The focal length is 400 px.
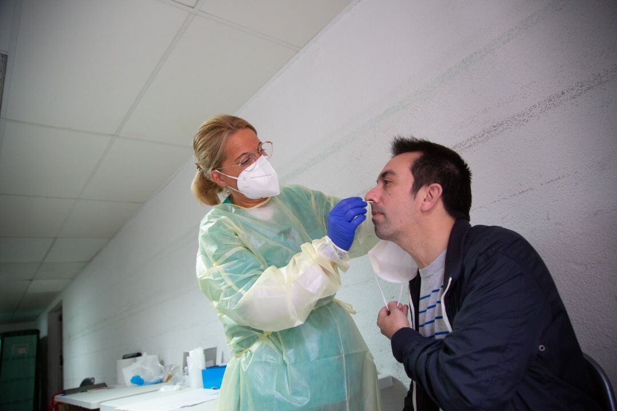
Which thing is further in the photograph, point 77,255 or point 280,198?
point 77,255

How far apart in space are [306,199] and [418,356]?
0.76m

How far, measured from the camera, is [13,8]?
1663 millimetres

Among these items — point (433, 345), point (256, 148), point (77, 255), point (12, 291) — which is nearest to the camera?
point (433, 345)

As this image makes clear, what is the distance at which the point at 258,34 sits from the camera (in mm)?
2053

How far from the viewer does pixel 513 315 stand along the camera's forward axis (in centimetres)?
80

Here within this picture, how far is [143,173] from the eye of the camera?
11.3 ft

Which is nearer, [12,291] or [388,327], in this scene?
[388,327]

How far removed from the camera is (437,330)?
1.07 metres

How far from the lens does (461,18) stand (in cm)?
140

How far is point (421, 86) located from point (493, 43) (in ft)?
0.97

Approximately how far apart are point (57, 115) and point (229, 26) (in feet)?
4.23

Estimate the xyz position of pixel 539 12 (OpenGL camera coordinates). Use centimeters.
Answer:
(70, 58, -121)

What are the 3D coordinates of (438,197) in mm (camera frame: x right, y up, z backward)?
(365, 23, -1127)

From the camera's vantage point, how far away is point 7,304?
7695mm

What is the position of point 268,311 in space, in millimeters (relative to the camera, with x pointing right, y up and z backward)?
(-108, -283, -1072)

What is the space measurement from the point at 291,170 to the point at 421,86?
3.10ft

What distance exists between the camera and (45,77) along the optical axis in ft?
6.86

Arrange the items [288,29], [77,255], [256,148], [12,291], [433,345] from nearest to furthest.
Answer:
[433,345] < [256,148] < [288,29] < [77,255] < [12,291]

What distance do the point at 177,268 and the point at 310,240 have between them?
2.38 meters

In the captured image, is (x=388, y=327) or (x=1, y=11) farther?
(x=1, y=11)

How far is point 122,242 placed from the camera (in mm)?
4805

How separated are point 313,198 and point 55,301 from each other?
848 cm
